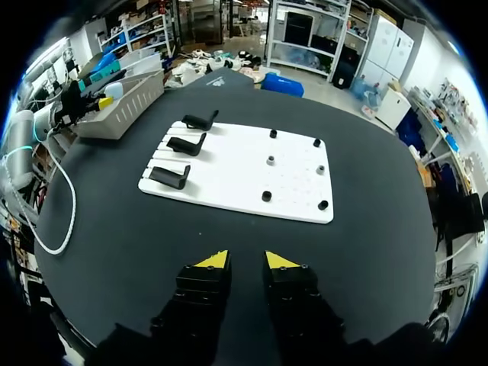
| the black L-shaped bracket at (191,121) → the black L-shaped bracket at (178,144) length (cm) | 6 |
